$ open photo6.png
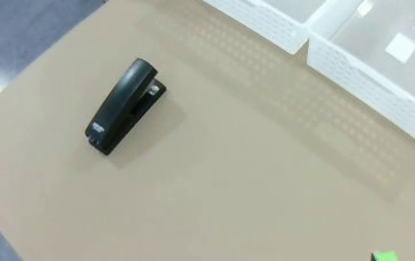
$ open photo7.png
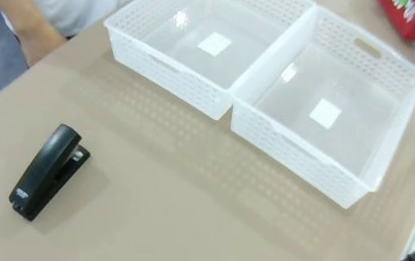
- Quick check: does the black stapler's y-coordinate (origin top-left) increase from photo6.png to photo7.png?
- yes
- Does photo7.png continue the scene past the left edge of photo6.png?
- no
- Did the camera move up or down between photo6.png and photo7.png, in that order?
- up
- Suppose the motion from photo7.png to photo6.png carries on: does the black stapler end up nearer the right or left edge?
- right
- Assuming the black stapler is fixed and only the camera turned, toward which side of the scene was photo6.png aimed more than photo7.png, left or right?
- left
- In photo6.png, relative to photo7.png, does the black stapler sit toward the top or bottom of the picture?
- top
